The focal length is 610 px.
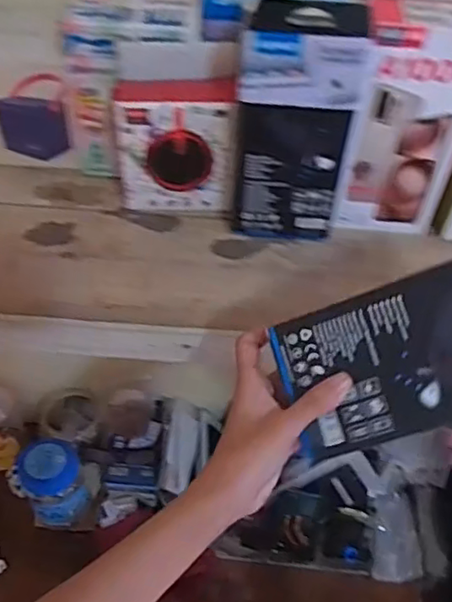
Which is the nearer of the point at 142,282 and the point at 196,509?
the point at 196,509

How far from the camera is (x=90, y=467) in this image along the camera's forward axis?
1021mm

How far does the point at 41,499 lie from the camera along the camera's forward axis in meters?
0.965

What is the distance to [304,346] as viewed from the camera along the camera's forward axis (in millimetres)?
389

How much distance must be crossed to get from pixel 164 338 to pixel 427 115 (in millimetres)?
276

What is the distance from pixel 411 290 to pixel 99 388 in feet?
2.110

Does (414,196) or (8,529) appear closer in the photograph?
(414,196)

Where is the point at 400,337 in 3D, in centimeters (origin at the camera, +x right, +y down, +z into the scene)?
(10.5, 2.4, 37.2)

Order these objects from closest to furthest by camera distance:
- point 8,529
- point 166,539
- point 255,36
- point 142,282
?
point 166,539, point 255,36, point 142,282, point 8,529

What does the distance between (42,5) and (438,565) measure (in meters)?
0.922

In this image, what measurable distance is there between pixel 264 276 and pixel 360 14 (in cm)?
20.4

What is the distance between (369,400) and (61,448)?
2.117ft

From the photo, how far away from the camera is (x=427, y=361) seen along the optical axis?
0.364 meters

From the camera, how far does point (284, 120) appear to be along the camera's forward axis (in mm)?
514

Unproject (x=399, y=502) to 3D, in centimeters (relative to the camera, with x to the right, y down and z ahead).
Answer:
(29.9, 34.8, 101.7)

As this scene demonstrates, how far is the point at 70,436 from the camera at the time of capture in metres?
1.030

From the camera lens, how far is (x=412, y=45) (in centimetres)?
48.8

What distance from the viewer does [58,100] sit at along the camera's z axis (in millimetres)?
593

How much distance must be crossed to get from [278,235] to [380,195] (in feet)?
0.318

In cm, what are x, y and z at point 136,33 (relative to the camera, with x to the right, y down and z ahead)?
(-7.5, -21.5, 54.2)

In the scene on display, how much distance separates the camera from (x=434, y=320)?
14.49 inches

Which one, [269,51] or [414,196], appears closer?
[269,51]

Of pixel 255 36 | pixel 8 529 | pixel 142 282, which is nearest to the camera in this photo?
pixel 255 36
